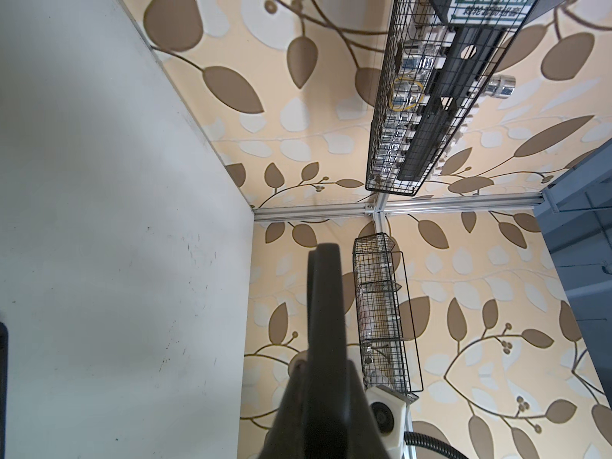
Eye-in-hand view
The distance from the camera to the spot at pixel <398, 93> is 28 centimeters.
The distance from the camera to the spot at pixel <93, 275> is 27 centimeters.
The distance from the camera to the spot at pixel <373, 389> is 21 centimeters.
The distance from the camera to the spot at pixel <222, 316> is 56 centimeters.
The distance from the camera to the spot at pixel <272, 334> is 75 centimeters.
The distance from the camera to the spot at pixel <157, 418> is 35 centimeters.
